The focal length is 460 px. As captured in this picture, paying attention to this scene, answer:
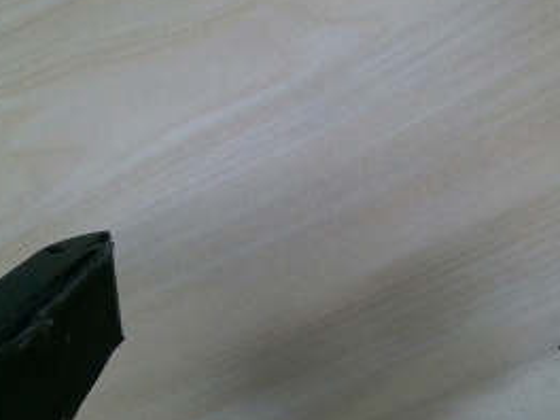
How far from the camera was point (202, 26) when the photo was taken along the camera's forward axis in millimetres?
153

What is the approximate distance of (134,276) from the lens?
14.0 centimetres

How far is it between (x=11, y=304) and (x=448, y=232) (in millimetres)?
107

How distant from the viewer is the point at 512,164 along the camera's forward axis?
0.13m

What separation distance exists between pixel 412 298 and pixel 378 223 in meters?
0.02

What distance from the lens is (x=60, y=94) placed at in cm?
15.6

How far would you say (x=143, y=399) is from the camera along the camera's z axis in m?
0.13

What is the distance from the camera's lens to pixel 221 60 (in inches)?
5.89

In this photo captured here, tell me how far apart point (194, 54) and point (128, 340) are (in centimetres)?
9.2

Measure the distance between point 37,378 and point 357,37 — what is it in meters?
0.12

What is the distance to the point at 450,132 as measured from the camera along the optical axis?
134 millimetres

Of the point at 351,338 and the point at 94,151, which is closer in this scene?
the point at 351,338

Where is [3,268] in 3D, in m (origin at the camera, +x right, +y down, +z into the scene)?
(-0.087, 0.019, 0.148)

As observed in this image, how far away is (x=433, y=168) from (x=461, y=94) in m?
0.02

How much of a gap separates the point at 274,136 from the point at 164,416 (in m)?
0.09

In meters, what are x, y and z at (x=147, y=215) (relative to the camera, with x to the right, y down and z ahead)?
(-0.041, 0.002, 0.144)

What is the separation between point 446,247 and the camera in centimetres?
12.8

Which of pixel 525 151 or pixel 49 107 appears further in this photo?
pixel 49 107

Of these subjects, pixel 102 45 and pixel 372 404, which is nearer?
pixel 372 404

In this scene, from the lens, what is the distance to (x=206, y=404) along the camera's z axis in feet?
0.43

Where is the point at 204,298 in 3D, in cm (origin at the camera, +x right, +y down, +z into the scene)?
(-2.2, 2.6, 13.6)
